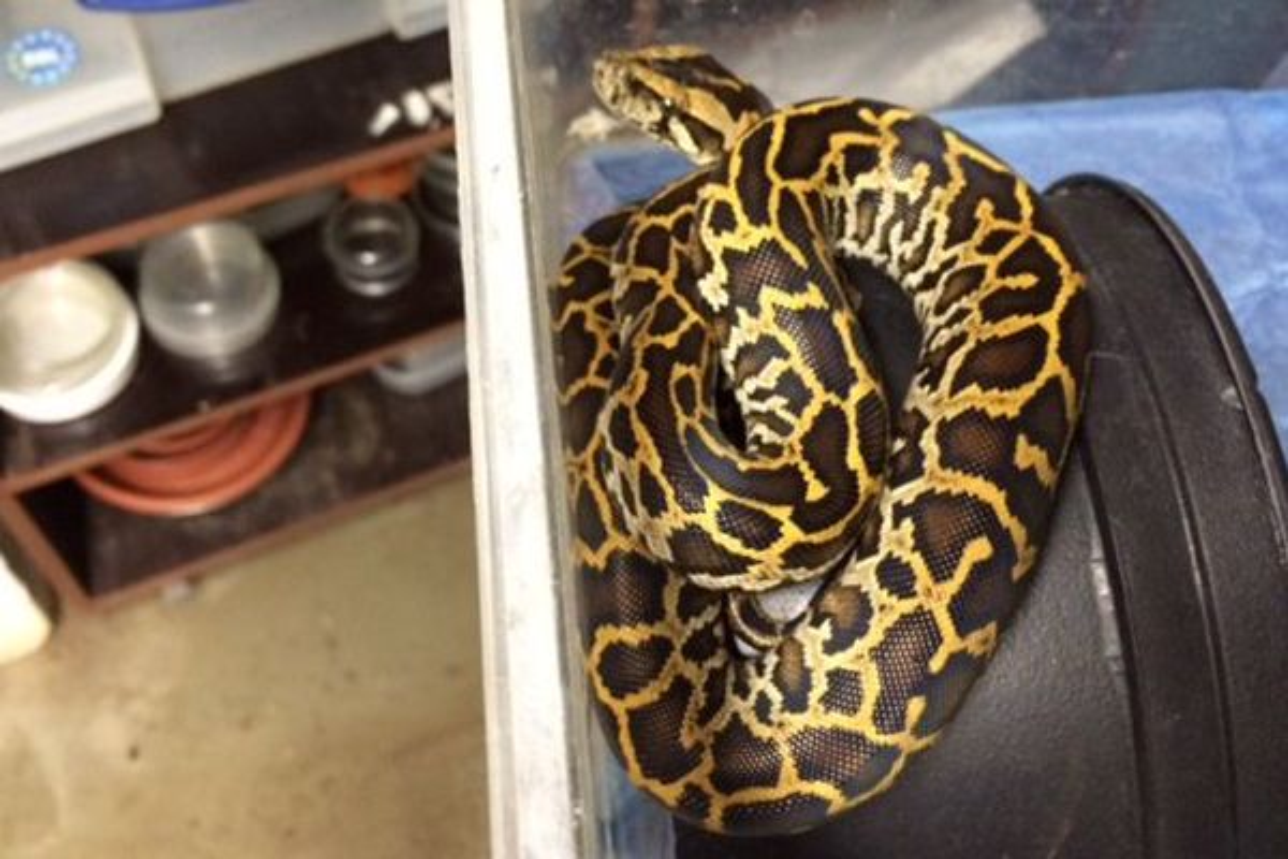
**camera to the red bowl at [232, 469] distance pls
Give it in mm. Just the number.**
2411

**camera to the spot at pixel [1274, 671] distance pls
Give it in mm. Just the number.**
1530

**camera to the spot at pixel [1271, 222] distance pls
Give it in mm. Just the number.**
2038

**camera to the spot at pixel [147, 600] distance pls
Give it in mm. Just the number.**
2451

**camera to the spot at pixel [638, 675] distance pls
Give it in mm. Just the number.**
1628

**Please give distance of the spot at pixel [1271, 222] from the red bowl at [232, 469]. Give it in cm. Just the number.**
113.1

